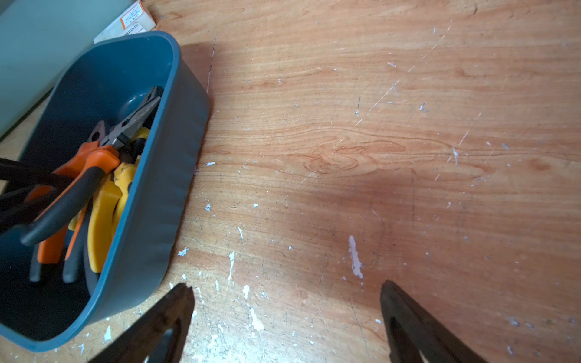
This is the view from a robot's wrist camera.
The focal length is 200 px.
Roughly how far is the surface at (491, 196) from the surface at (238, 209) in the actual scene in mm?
Roughly 194 millimeters in a straight line.
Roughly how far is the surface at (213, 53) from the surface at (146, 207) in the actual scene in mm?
Roughly 198 millimeters in a straight line.
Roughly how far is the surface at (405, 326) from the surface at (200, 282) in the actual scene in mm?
Roughly 162 millimeters in a straight line.
